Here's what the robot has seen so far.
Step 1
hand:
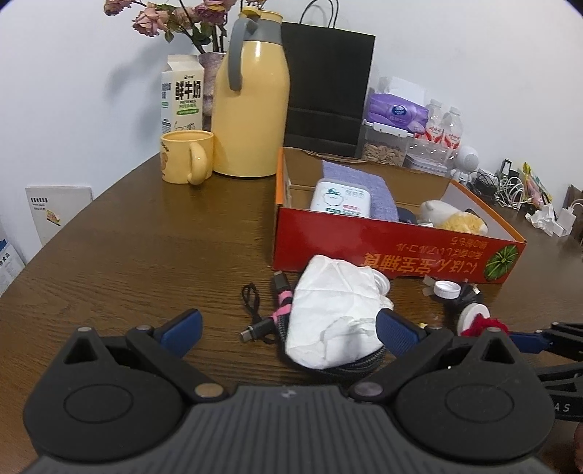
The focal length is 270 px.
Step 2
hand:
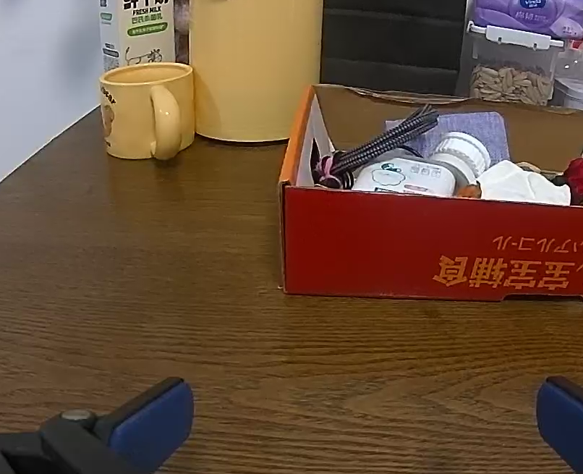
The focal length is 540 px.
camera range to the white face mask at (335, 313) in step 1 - 190 mm
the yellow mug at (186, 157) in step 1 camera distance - 400 mm
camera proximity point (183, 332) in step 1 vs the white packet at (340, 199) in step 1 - point (183, 332) in step 1
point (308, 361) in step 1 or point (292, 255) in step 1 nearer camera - point (308, 361) in step 1
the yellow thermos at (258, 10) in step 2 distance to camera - 482 mm
